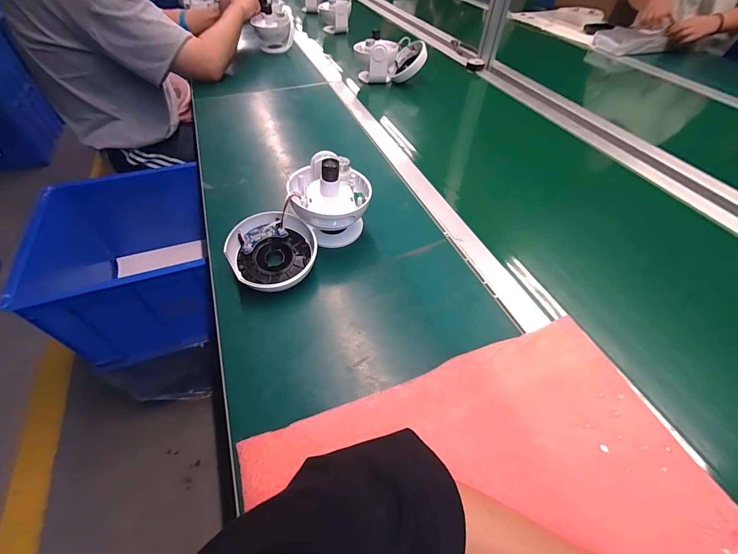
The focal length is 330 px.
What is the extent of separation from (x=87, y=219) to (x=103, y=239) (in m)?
0.085

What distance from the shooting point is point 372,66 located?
858 millimetres

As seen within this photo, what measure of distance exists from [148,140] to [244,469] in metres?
1.039

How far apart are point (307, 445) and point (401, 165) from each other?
503 mm

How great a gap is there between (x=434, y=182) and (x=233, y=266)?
41.08 inches

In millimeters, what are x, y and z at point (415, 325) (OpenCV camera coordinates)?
(60, 62, 417)

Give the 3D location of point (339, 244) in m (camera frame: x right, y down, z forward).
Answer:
(-0.044, -0.049, 0.493)

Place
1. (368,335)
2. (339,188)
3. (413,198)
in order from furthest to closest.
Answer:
1. (413,198)
2. (339,188)
3. (368,335)

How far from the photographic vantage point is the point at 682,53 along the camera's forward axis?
1.213 m

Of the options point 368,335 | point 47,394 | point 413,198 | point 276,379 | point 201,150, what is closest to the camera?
point 276,379

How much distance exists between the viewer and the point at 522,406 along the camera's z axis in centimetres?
33.5

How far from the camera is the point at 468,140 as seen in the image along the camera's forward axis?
117.8cm

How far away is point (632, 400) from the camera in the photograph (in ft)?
1.103

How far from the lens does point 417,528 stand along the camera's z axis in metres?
0.223

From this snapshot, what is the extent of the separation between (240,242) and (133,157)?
0.812 meters

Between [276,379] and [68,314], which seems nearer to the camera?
[276,379]

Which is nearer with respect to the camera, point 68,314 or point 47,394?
point 68,314

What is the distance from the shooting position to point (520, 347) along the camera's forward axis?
378mm

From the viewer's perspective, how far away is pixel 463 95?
3.631ft

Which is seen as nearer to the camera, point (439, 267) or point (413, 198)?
point (439, 267)

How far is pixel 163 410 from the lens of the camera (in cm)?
97.9

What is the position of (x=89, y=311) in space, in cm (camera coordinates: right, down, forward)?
(-59.9, 7.3, 70.0)

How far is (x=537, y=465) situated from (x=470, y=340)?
140mm
